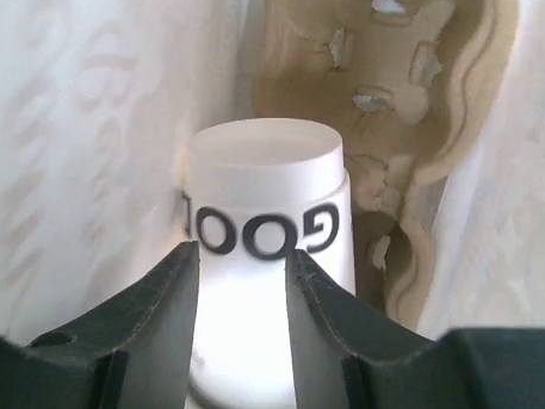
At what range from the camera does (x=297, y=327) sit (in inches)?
4.01

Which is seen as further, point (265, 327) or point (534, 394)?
point (265, 327)

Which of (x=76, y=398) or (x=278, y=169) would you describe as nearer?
(x=76, y=398)

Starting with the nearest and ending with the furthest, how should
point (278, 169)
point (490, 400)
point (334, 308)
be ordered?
point (490, 400), point (334, 308), point (278, 169)

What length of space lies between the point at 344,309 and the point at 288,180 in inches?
2.76

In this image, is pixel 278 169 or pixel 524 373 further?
pixel 278 169

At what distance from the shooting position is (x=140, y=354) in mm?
68

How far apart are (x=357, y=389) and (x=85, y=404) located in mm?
30

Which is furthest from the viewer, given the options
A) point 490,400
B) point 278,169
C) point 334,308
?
point 278,169

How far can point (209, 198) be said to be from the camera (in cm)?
16.2

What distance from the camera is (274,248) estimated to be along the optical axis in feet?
0.529

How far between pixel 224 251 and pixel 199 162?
3.2 cm

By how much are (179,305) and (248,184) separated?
60 mm

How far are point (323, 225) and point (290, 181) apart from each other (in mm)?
21

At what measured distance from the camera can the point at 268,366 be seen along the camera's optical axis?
0.175m

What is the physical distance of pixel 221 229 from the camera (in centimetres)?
16.3

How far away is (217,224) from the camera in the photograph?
0.534 ft

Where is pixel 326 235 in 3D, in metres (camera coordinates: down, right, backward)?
(0.011, 0.019, -0.167)

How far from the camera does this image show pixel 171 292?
0.101 metres

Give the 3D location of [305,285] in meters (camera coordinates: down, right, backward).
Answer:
(0.018, 0.007, -0.107)

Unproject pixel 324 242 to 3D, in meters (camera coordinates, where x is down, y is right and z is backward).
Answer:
(0.014, 0.018, -0.167)

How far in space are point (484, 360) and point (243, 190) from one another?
0.417 feet

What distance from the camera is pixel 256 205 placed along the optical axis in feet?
0.517
